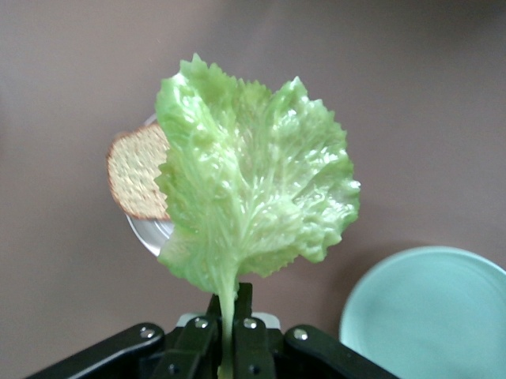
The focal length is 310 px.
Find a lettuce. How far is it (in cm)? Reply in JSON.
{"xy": [261, 189], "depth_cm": 13.6}
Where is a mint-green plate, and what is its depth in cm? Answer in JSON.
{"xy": [424, 315], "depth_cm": 33.5}
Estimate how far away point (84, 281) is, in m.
0.399
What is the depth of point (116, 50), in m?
0.386
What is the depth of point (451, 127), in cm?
33.3
